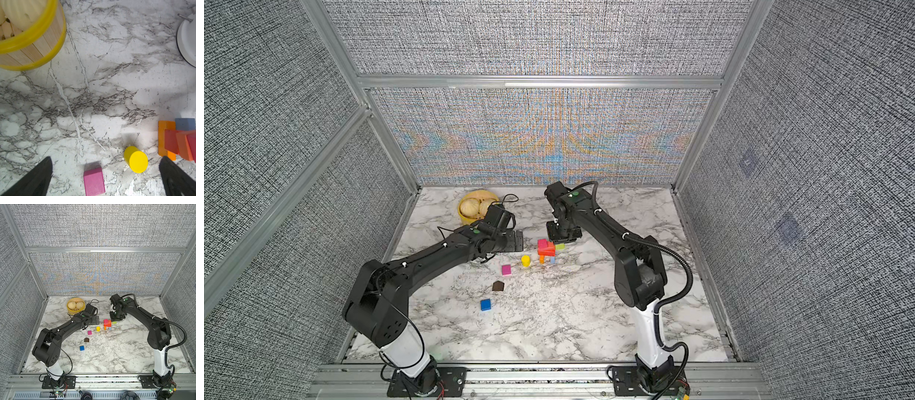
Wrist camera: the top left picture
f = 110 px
Question: How far is the tower at pixel [195, 144] in front of your fingers, counting only the direction they point, in millimetres?
Answer: 26

Question: how far till the fingertips are even with the yellow steamer basket at pixel [12, 46]
Report lengths in millimetres.
Answer: 94

Question: How distant is the yellow cylinder at pixel [136, 159] from the gripper fingertips, in millimetres?
Answer: 92

